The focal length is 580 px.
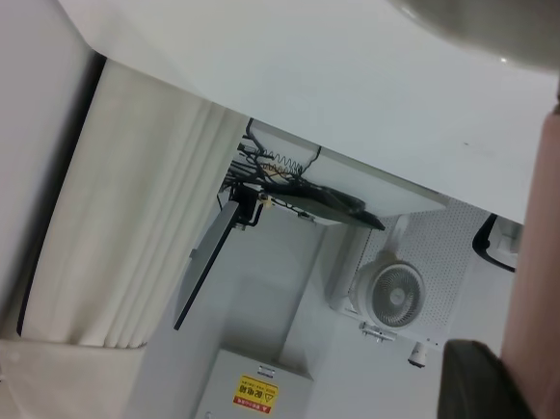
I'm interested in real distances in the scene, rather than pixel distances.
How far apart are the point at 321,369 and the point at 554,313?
2847mm

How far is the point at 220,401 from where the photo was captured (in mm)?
2797

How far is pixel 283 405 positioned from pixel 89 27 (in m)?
2.514

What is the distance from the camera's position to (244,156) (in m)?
1.440

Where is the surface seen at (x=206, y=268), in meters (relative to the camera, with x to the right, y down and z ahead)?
(-0.196, 0.158, 1.564)

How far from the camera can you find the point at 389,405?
9.398 ft

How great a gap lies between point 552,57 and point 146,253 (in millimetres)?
510

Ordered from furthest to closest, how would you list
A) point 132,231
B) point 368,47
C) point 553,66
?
point 132,231, point 368,47, point 553,66

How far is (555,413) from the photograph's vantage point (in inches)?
4.25

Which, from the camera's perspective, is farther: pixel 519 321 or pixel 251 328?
pixel 251 328

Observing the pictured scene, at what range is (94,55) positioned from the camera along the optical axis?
69.5cm

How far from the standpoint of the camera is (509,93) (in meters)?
0.372

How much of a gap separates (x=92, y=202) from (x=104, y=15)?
0.221 m

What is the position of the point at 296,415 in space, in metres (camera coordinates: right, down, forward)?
(0.079, 0.998, 2.823)

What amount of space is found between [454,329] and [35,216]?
7.441 ft

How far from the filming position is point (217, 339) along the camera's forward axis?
2.836 m

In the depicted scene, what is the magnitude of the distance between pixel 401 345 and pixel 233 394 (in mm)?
850

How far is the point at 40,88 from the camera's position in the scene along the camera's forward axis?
588 mm

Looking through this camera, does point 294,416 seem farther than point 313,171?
Yes

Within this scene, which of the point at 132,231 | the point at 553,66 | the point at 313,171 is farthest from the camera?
the point at 313,171

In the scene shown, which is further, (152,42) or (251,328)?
(251,328)

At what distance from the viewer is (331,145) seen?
26.65 inches

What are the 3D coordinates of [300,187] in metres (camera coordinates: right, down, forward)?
(0.056, -0.062, 1.622)
